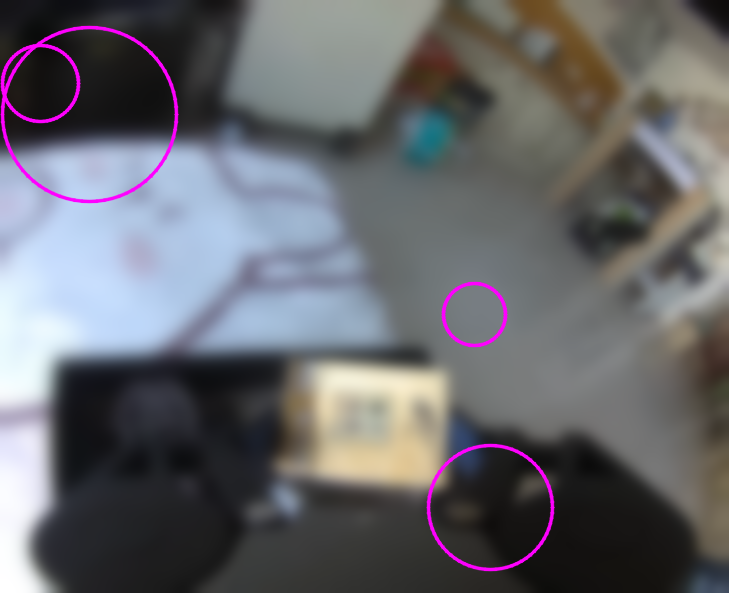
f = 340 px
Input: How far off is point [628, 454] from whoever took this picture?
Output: Maybe 0.722 m.
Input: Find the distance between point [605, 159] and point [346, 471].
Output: Close to 1.844 m.
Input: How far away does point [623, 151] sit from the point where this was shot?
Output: It's about 1.607 m away.
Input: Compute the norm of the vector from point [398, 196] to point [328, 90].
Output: The distance is about 0.299 m.
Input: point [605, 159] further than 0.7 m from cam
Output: Yes
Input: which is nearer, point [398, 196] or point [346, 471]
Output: Looks like point [346, 471].
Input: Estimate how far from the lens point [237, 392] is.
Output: It's 0.186 m away.
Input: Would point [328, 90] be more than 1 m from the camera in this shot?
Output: No
